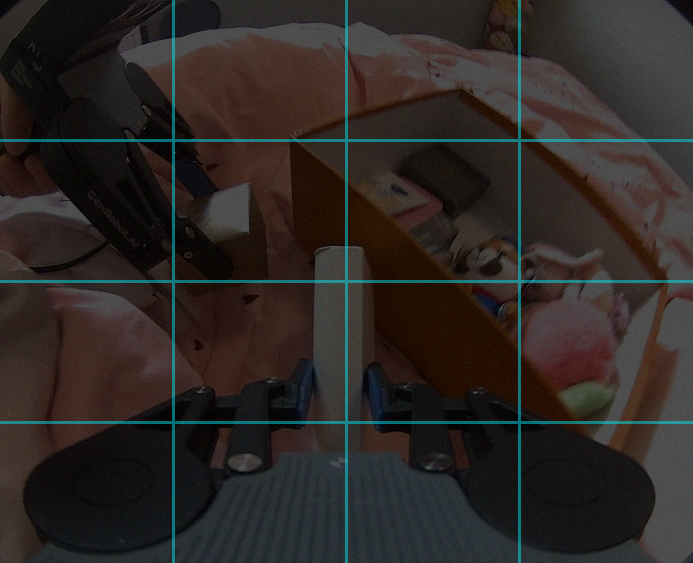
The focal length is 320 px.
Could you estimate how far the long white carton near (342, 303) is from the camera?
Roughly 145 millimetres
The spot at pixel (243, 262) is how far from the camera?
Roughly 201 millimetres
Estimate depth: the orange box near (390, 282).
Roughly 213 millimetres
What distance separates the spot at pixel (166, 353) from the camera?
Roughly 172 millimetres
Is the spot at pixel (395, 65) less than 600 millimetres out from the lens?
Yes
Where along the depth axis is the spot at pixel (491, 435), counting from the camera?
Roughly 64 millimetres
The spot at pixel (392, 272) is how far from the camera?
Roughly 205 millimetres
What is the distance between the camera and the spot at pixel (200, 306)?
Roughly 256 millimetres
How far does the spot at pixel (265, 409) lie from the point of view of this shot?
Roughly 84 millimetres
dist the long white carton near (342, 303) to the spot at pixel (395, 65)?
Roughly 400 millimetres
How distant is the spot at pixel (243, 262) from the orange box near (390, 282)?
Roughly 96 millimetres
